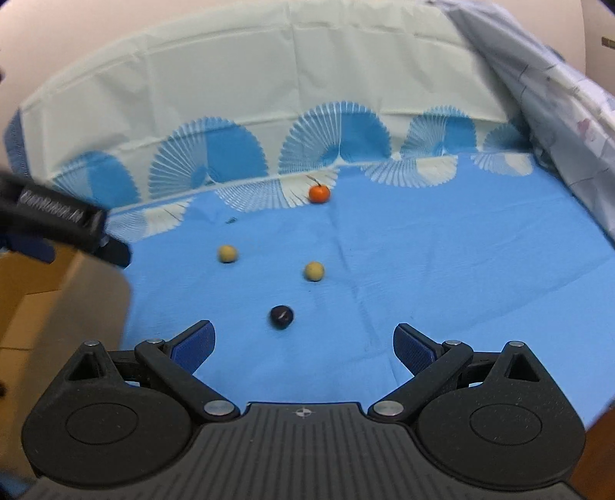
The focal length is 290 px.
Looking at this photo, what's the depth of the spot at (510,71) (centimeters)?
Roughly 50.8 cm from the viewpoint.
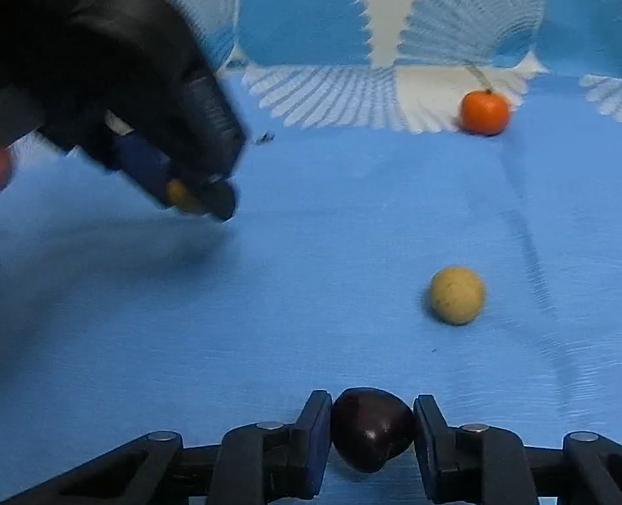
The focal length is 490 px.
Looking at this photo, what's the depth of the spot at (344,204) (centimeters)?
Roughly 28.6 cm from the viewpoint.
